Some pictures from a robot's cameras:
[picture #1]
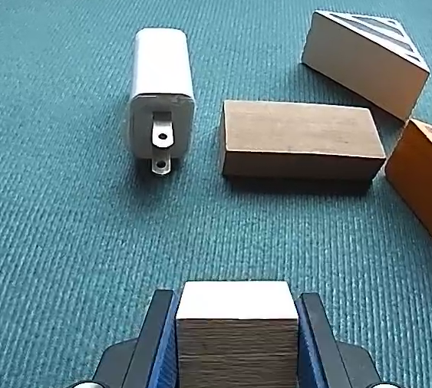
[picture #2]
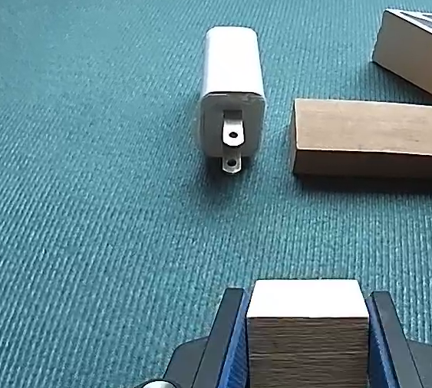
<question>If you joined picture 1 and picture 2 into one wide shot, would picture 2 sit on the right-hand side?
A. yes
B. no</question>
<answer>B</answer>
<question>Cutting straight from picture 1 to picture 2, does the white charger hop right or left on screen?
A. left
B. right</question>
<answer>B</answer>
